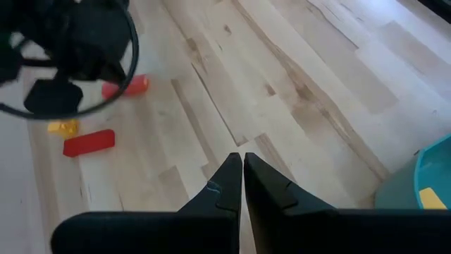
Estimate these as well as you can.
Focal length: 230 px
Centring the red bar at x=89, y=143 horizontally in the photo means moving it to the right.
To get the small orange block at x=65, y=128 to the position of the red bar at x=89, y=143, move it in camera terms 4.1cm to the right, 2.3cm down and 0.5cm back.
